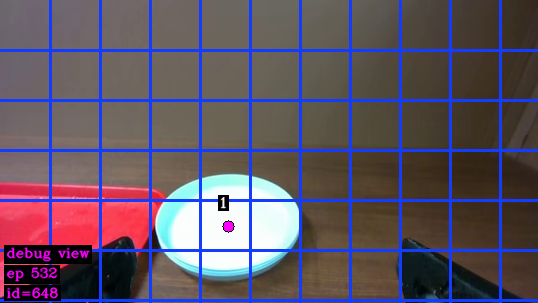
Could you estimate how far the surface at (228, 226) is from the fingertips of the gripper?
Around 10.9 inches, I'd say.
